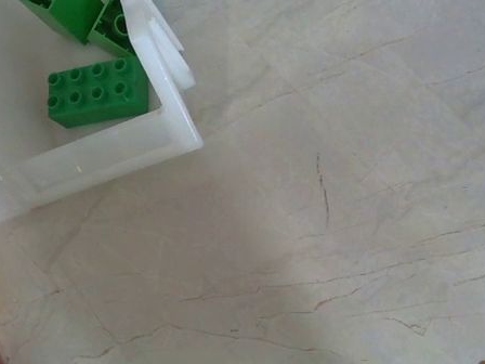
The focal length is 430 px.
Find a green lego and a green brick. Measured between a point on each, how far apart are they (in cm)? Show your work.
Green lego: pixel (108, 90), depth ≈ 27.0 cm
Green brick: pixel (108, 35), depth ≈ 27.2 cm
Gap across the image ≈ 3.6 cm
Depth gap = 27.2 − 27.0 = 0.2 cm
Distance = √(gap across the image² + depth gap²) = √(3.6² + 0.2²) = 3.6 cm
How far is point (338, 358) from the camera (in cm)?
23.2
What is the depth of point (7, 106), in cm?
25.9
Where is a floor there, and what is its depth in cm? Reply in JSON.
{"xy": [272, 307], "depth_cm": 24.5}
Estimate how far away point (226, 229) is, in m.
0.259
